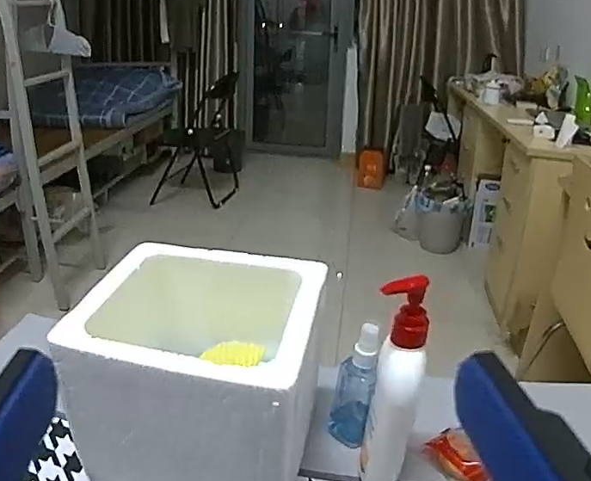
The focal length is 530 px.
The z-distance from the camera to the point at [187, 160] is 12.0 ft.
Looking at the point at [503, 225] and the point at [425, 75], what sits nearer the lens is the point at [503, 225].
The point at [504, 434] lies at a distance from the point at [564, 209] of about 4.8 ft.
From where the picture was taken, the point at [13, 383] is about 0.3 ft away.
Looking through the camera, the point at [504, 434] is about 0.3 ft away.
The estimated depth of the point at [103, 458] from the camera is 1.2 ft.
The distance between the camera and the point at [564, 209] comes out to 4.5 ft.
